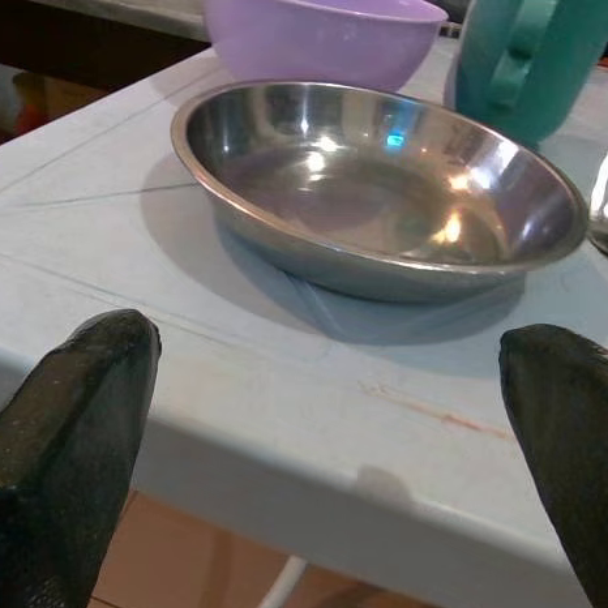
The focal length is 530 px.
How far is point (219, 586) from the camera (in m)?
0.804
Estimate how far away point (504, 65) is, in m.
0.282
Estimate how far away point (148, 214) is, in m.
0.209
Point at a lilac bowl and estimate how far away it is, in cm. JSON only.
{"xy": [371, 45], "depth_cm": 26.4}
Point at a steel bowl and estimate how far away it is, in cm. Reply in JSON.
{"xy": [380, 196], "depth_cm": 24.7}
